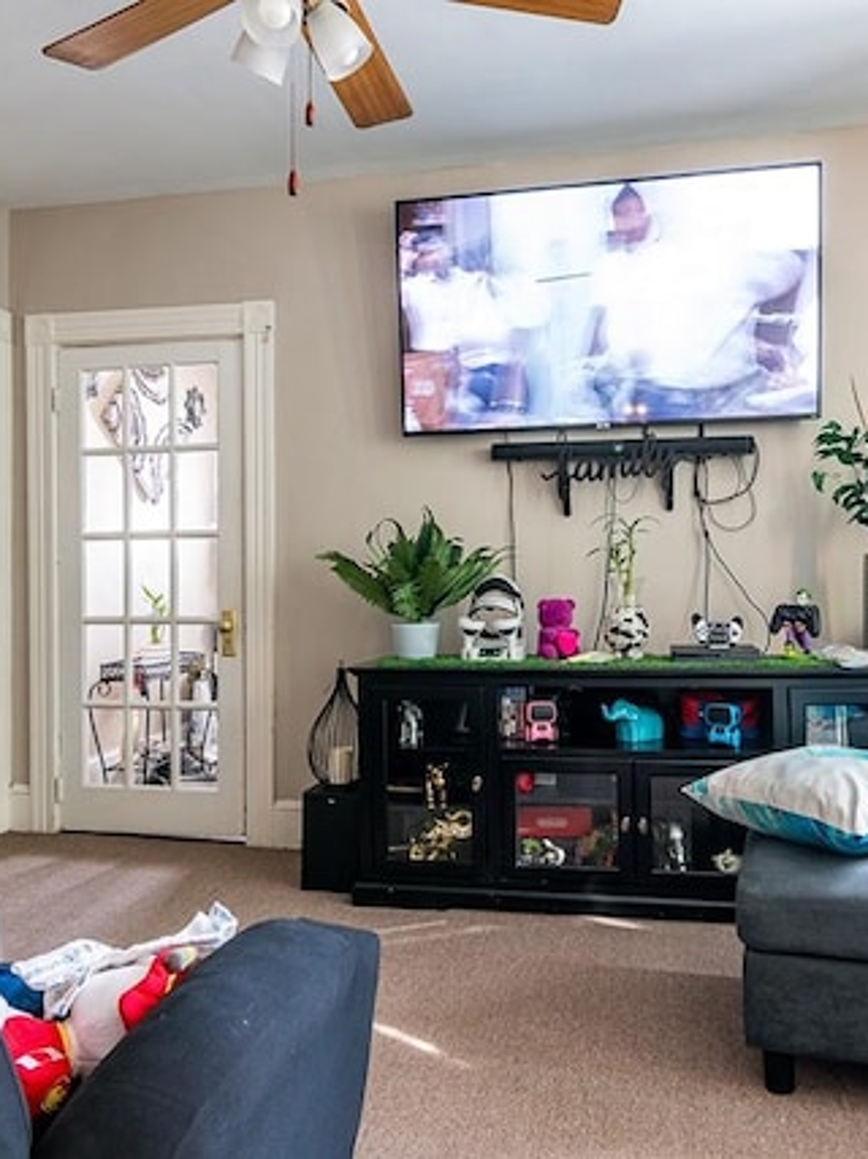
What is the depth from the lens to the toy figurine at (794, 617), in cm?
315.2
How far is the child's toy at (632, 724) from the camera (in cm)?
306.8
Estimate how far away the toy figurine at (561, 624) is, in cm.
323.1
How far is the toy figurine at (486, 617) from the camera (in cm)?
321.7
